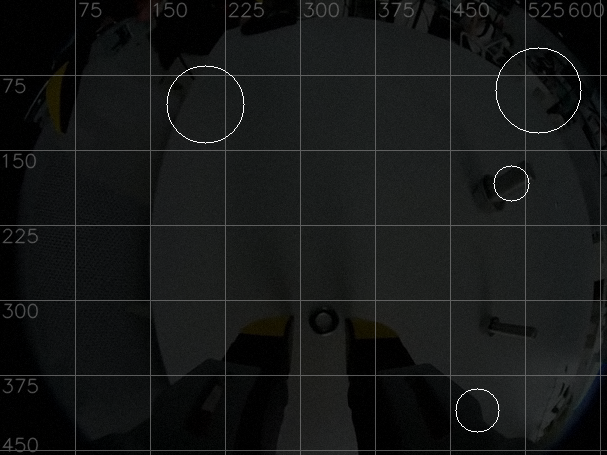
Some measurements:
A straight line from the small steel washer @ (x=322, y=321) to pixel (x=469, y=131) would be 0.249 meters long.
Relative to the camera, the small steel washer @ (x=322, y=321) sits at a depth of 0.121 meters.
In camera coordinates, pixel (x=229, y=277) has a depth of 0.129 meters.
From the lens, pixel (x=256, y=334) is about 0.080 meters away.
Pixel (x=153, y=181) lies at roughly 0.152 meters from the camera.
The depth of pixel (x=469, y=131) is 0.156 meters.
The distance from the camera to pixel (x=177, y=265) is 0.131 meters.
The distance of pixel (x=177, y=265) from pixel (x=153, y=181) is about 0.097 meters.
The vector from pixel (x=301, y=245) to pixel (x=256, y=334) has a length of 0.067 meters.
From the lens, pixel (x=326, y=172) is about 0.144 meters away.
